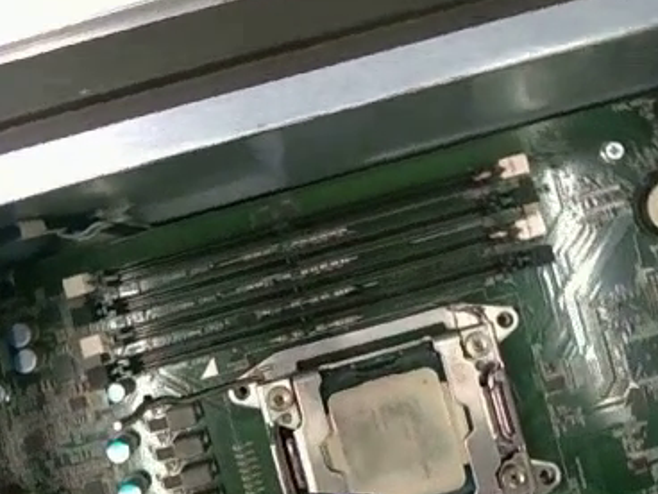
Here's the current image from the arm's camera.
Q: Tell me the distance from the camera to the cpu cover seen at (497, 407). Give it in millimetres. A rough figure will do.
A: 241 mm
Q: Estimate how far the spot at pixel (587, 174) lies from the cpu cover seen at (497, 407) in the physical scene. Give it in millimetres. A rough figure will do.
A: 86 mm
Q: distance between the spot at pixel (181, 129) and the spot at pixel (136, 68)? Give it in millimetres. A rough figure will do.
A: 10 mm
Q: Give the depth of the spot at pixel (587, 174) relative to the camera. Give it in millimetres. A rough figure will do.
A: 251 mm
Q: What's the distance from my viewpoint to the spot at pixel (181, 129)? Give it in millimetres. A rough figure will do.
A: 97 mm
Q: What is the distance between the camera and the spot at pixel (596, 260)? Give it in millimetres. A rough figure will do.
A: 250 mm
